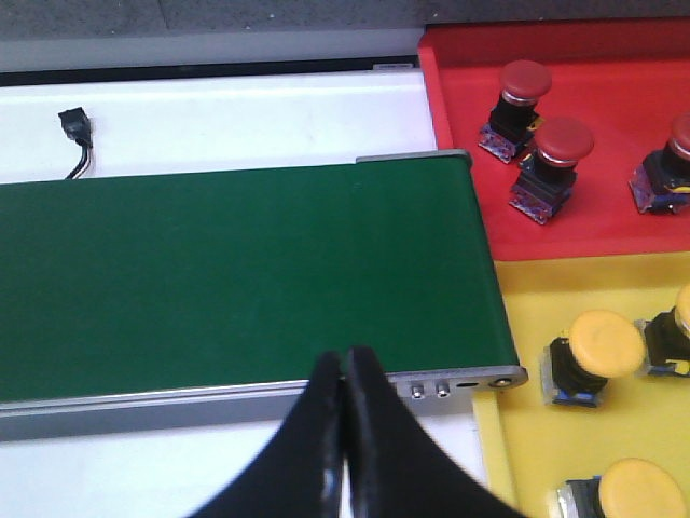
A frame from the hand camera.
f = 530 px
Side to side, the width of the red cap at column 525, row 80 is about 4 centimeters.
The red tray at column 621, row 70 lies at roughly 50 centimeters from the camera.
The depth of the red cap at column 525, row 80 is 39 centimeters.
